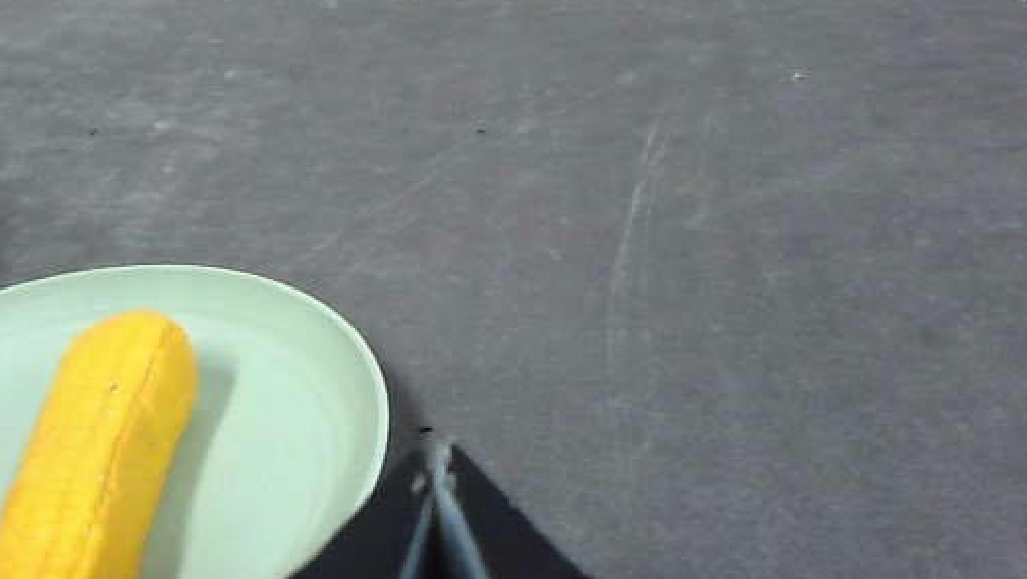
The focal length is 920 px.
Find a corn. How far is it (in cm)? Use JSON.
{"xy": [60, 569], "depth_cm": 22.6}
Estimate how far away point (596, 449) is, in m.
0.30
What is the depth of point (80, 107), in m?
0.57
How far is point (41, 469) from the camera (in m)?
0.25
